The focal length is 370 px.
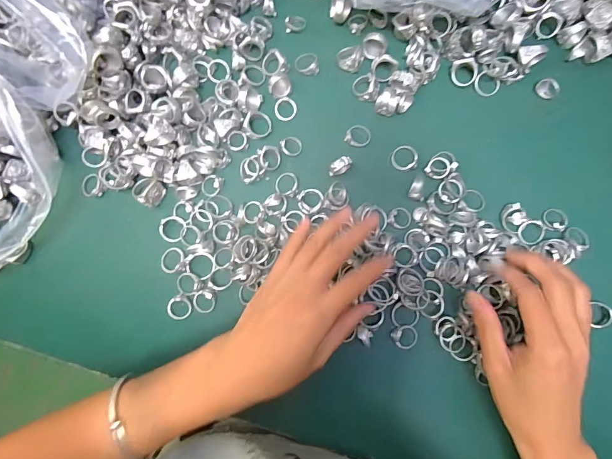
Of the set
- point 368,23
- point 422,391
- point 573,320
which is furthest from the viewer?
point 368,23

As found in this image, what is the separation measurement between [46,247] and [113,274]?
0.242 feet

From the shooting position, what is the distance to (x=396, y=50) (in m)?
0.371

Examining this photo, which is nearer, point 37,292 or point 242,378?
point 242,378

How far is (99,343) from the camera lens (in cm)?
36.3

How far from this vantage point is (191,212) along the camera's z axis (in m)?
0.360

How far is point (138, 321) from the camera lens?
35.9 centimetres

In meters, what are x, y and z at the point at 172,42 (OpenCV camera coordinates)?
(-0.135, -0.192, 0.369)

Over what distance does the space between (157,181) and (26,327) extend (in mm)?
183

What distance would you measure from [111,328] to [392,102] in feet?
1.130

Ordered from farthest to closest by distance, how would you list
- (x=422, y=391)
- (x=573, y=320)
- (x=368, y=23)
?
(x=368, y=23) > (x=422, y=391) > (x=573, y=320)

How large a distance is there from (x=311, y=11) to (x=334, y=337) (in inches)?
13.10

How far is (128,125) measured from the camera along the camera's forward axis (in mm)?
356

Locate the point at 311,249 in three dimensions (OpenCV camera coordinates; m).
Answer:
(0.005, 0.014, 0.280)

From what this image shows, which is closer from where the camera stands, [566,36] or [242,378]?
[242,378]

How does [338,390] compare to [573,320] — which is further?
[338,390]

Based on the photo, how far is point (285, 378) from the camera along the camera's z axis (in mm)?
256

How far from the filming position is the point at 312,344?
25.4 cm

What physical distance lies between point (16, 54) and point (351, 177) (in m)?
0.326

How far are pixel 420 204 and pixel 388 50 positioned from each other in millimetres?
169

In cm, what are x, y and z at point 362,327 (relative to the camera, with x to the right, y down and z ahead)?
(5.2, 8.7, 33.7)

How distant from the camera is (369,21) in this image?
0.369 m

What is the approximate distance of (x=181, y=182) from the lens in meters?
0.356
